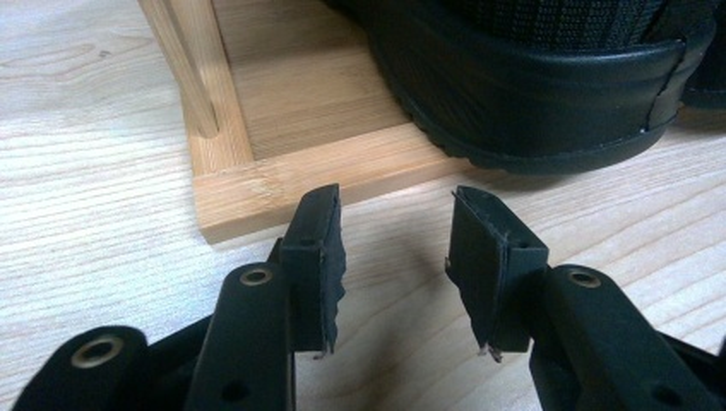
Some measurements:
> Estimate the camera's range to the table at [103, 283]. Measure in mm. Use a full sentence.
The table at [103, 283] sits 109 millimetres from the camera.
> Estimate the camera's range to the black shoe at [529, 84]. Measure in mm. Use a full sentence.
The black shoe at [529, 84] sits 93 millimetres from the camera.
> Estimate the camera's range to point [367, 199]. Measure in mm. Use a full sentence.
Point [367, 199] sits 127 millimetres from the camera.
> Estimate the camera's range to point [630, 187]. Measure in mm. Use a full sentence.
Point [630, 187] sits 134 millimetres from the camera.
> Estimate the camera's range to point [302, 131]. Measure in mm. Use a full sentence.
Point [302, 131] sits 137 millimetres from the camera.
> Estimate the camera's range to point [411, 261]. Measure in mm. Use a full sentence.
Point [411, 261] sits 116 millimetres from the camera.
